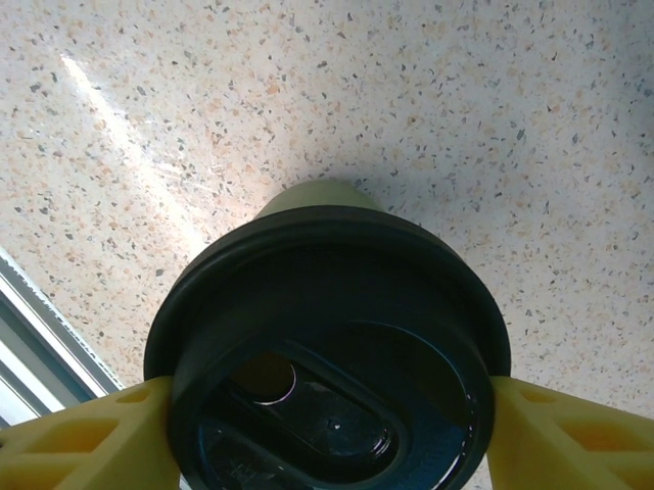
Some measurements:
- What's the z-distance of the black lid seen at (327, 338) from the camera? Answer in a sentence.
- It's about 8.0 cm away.
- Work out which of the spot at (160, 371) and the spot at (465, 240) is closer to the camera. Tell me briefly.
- Should be the spot at (160, 371).
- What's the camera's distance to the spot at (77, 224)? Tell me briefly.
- Roughly 20.0 cm.
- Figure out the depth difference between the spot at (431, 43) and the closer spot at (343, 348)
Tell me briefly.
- Around 9.1 cm deeper.
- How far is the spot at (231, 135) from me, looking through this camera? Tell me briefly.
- Maybe 18.5 cm.
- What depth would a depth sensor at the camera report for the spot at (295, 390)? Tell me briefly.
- About 8.8 cm from the camera.
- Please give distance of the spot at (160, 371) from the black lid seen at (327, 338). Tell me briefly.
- 4.3 cm
